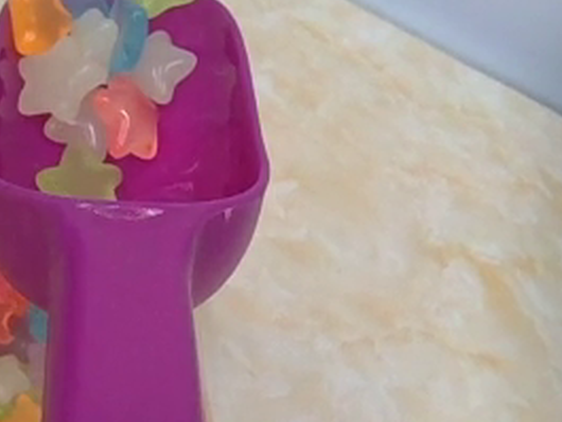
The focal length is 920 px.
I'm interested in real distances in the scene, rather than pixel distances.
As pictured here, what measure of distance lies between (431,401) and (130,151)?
0.798ft

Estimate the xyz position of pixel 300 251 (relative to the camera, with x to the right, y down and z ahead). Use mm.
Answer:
(7, 19, 423)

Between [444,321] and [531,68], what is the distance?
232 millimetres

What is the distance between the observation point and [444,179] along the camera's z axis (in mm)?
501

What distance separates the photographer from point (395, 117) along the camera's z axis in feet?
1.691

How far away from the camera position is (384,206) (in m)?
0.466

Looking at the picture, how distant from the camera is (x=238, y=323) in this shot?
38.1 centimetres

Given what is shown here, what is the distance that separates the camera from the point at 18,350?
301 millimetres

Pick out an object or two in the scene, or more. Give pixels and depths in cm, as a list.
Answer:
- magenta scoop [128, 287]: 14.2 cm

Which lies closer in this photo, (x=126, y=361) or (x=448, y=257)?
(x=126, y=361)

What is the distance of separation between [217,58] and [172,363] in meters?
0.106

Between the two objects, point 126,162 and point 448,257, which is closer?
point 126,162

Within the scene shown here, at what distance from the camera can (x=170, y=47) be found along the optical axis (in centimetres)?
22.0

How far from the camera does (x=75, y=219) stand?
0.500 feet

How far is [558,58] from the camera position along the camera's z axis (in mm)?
602

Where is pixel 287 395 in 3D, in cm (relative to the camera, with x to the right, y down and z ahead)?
(0.2, 7.5, 37.0)

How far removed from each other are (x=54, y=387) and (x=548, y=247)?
1.357 ft
